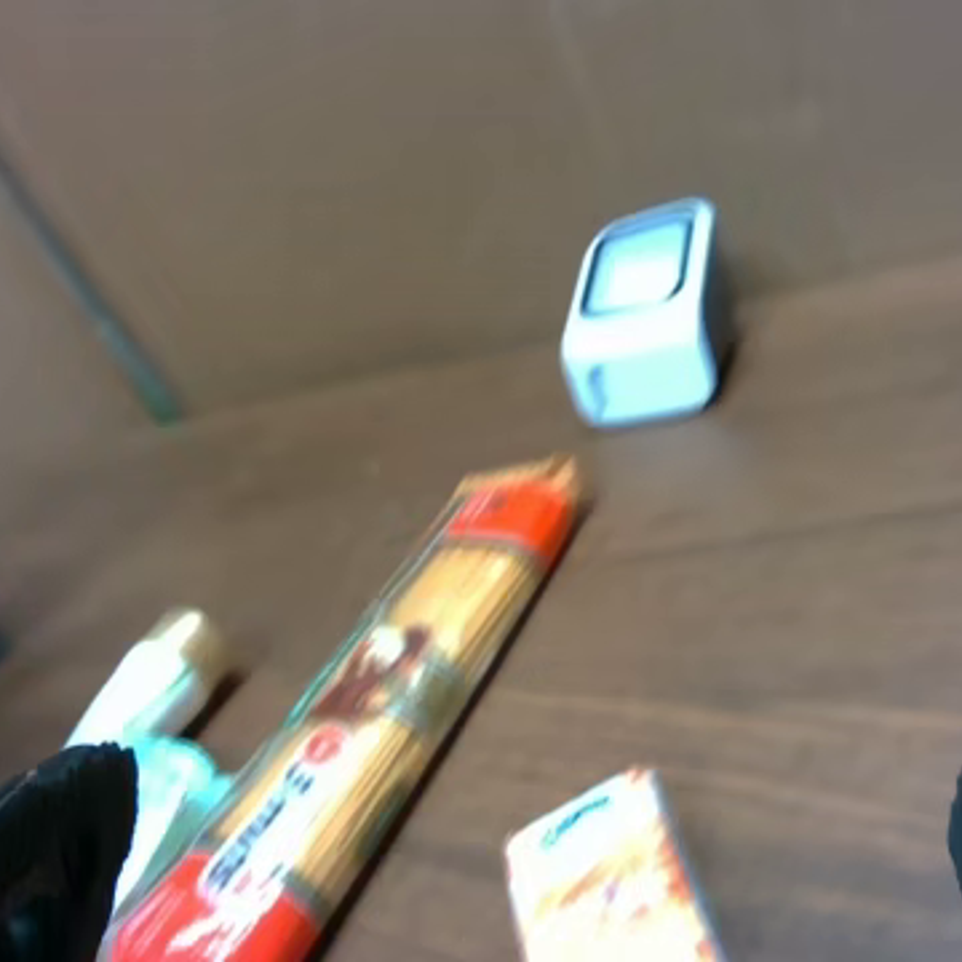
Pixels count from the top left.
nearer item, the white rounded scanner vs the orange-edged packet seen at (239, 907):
the orange-edged packet
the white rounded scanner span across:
0.10 meters
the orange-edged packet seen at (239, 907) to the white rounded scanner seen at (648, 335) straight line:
0.35 meters
